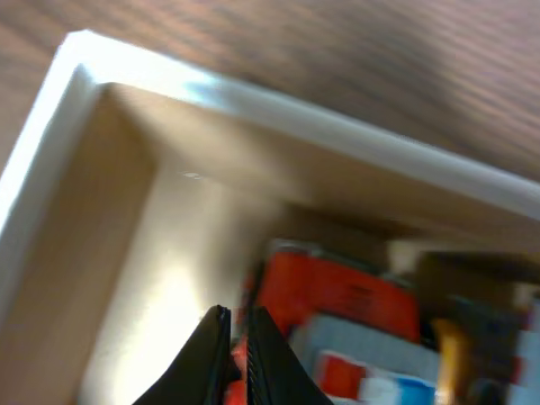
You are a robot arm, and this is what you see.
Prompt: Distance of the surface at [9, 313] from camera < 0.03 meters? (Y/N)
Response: N.

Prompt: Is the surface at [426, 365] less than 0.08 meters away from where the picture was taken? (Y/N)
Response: N.

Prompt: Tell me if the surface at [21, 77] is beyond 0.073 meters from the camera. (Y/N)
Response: Y.

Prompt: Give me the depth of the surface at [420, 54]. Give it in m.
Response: About 0.190 meters.

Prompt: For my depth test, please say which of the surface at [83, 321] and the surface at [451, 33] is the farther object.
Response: The surface at [451, 33].

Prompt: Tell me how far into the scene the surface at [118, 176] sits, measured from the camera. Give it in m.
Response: About 0.116 meters.

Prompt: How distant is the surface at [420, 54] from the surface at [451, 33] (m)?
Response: About 0.022 meters.

